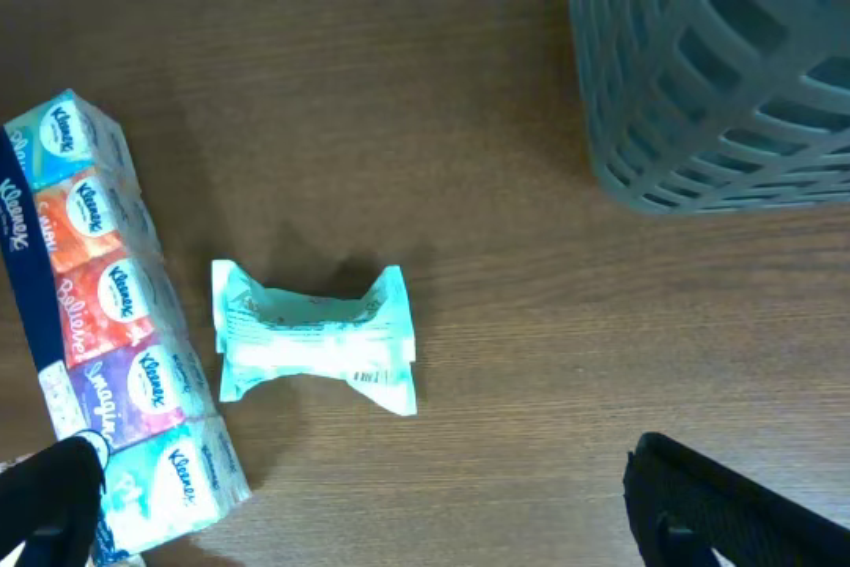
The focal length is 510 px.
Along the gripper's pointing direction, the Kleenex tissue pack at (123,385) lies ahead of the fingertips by 15.3 centimetres.
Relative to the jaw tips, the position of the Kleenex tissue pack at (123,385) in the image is higher.
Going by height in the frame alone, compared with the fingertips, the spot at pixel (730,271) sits higher.
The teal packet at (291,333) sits 17.9 centimetres from the gripper's fingertips.
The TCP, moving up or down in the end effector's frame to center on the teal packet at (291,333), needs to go 6.9 centimetres down.
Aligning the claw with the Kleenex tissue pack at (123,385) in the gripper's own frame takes 13.8 centimetres left and 9.8 centimetres down.
